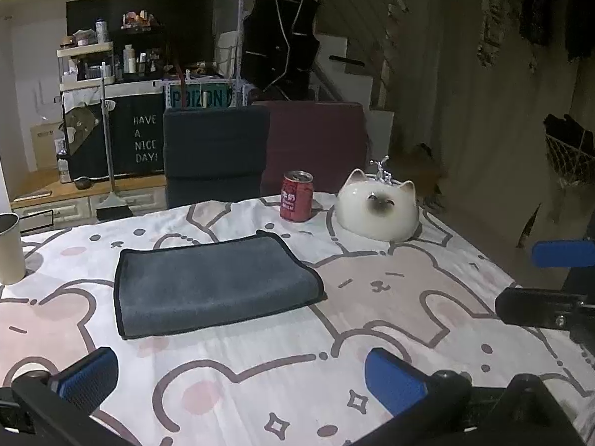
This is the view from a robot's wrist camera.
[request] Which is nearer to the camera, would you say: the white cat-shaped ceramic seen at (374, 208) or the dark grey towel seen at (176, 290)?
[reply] The dark grey towel.
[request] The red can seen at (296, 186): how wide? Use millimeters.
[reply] Around 63 millimeters.
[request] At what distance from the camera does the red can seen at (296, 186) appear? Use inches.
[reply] Around 27.9 inches.
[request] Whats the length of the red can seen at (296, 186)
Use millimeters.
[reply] Around 105 millimeters.
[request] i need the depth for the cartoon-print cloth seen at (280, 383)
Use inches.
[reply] Around 16.7 inches.
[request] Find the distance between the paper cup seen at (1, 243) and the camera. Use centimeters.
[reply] Around 50.3 centimeters.
